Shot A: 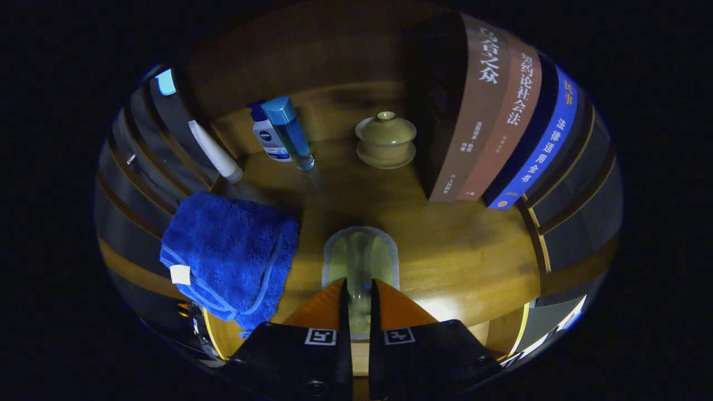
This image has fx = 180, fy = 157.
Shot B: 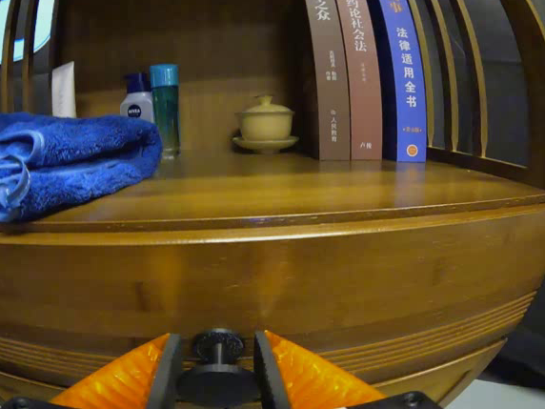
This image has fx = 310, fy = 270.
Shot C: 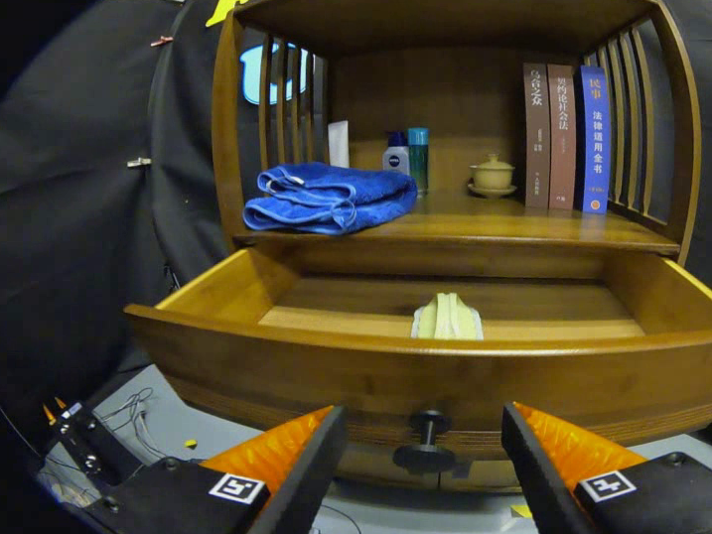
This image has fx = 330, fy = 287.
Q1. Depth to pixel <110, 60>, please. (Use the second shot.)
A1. 15.4 inches

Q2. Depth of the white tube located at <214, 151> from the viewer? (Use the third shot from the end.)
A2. 8.6 inches

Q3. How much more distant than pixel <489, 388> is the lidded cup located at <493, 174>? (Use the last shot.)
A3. 13.0 inches

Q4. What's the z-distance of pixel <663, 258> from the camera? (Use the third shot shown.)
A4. 9.0 inches

